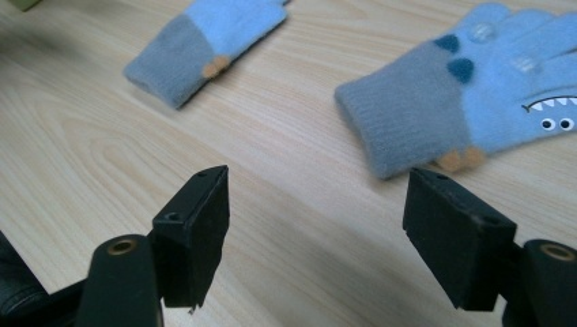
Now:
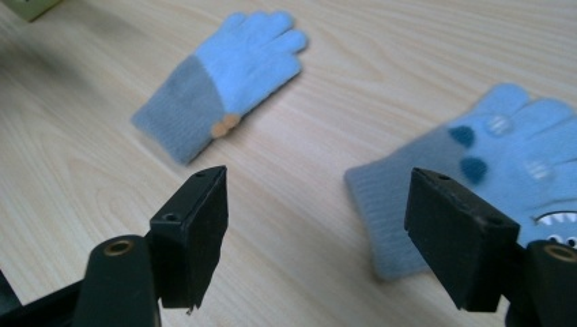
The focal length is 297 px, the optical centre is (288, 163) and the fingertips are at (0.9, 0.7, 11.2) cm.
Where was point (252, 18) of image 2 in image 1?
out of view
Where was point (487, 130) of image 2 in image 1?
[471, 38]
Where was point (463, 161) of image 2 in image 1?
[450, 64]
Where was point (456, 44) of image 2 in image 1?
out of view
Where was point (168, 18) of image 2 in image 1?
out of view
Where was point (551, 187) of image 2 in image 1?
[540, 78]
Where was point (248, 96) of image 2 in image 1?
[237, 40]
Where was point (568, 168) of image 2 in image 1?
[555, 61]
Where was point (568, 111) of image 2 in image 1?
[548, 16]
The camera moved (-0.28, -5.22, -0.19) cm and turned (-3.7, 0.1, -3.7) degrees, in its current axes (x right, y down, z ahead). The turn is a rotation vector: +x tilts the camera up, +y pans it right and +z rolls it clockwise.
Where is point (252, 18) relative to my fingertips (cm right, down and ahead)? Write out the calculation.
In image 1: out of view, so can't triangulate
Depth ≈ 23.0 cm
Right of the camera = (x - centre x) × depth / focal length = (252 - 288) × 23.0 / 297 = -2.8 cm
Down from the camera = (y - centre y) × depth / focal length = (18 - 163) × 23.0 / 297 = -11.2 cm
From the fingertips = (right, down, depth) - fingertips = (-2.8, -11.2, 23.0) - (0.9, 0.7, 11.2) = (-3.7, -11.9, 11.8) cm
Between the fingers? no
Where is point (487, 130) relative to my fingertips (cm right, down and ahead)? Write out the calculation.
In image 1: (471, 38)
Lens distortion: small
With the camera's turn undone = (471, 38) rotated by (3.7, -0.1, 3.7) degrees = (484, 28)
Shift in y = 28 - 130 = -102 px
Pixels from centre = 28 - 163 = -135 px
Depth = (focal length × move down - pixels from centre × move ahead) / shift = (297 × (-5.22) - (-135) × (-0.19)) / (-102) = (-1550.34 - 25.65) / (-102) = -1575.99 / (-102) = 15.5 cm
Right of the camera = (x - centre x) × depth / focal length = (487 - 288) × 15.5 / 297 = 10.4 cm
Down from the camera = (y - centre y) × depth / focal length = (130 - 163) × 15.5 / 297 = -1.7 cm
From the fingertips = (right, down, depth) - fingertips = (10.4, -1.7, 15.5) - (0.9, 0.7, 11.2) = (9.5, -2.4, 4.3) cm
Between the fingers? no
